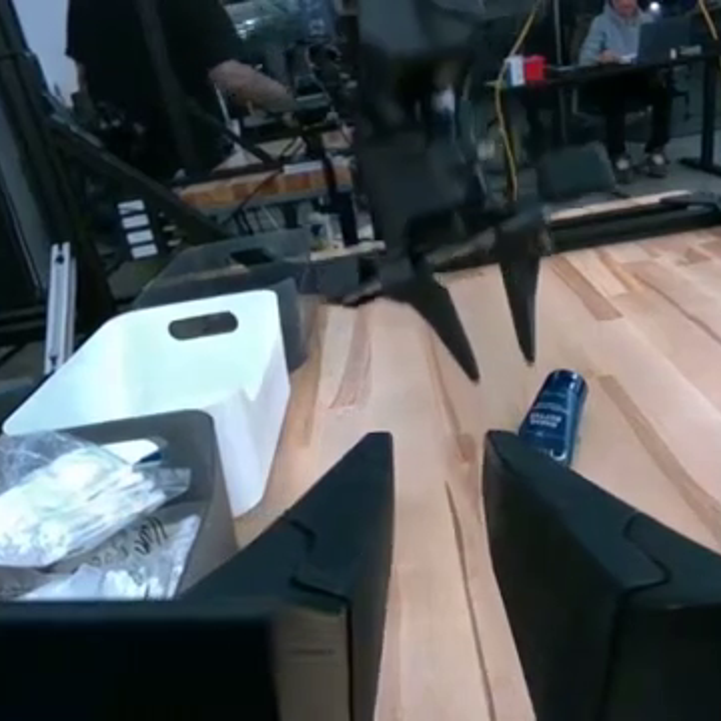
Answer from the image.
Is 60 centimeters more than the distance from the fingertips to the tube at x=555, y=415?
A. No
B. Yes
B

